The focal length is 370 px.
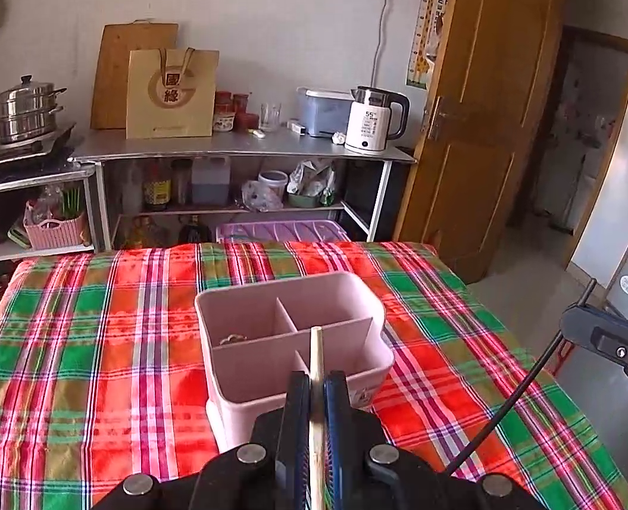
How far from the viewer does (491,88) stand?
51.99 inches

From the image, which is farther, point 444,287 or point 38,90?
point 38,90

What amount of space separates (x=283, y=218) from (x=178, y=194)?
0.461 m

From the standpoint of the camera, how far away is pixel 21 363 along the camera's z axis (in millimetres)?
320

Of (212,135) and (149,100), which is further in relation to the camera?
(212,135)

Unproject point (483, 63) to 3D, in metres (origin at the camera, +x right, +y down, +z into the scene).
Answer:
(0.676, -0.796, 1.229)

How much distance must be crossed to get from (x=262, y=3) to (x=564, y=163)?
3.332 meters

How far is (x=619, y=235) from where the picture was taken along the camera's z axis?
202.6 cm

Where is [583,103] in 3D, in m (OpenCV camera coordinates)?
(2.702, -1.616, 2.744)

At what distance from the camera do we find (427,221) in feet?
5.122

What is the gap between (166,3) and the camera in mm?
1121

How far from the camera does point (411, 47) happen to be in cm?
154.1

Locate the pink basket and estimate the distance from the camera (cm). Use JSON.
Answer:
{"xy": [291, 347], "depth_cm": 28.7}

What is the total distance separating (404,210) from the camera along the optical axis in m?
1.470

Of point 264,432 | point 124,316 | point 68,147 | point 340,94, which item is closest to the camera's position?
point 264,432

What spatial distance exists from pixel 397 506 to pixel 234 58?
158.2 centimetres

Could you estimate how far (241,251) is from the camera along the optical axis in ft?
1.989

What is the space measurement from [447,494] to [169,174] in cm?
149.1

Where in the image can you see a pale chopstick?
(316, 466)
